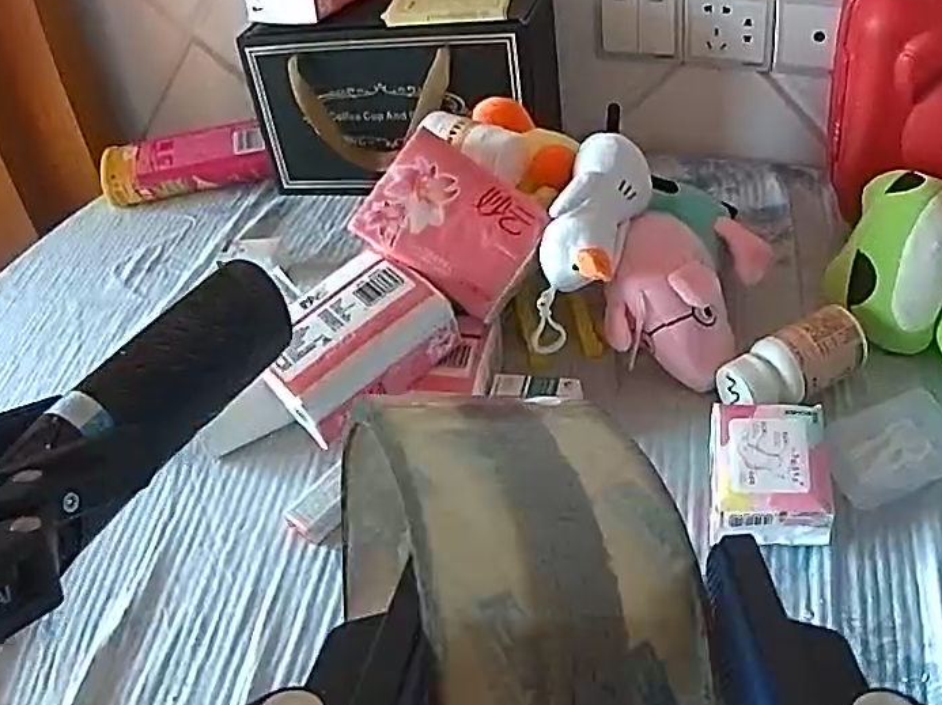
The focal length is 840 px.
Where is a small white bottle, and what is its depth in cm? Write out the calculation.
Position in the image: (797, 357)
Opposite edges: (722, 404), (861, 331)
Apparent size = sqrt((861 - 722)**2 + (404 - 331)**2) = 157 px
Real size ~ 11.1 cm
Distance = focal length * real size / apparent size = 840 * 11.1 / 157 = 59.4 cm
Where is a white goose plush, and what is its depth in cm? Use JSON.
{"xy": [594, 224], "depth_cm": 53.0}
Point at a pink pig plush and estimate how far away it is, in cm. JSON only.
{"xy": [676, 291], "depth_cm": 54.2}
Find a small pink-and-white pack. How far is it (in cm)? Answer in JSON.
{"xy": [764, 467], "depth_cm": 48.7}
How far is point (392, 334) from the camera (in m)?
0.512
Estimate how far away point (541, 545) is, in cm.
10.3
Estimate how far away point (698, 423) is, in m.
0.573
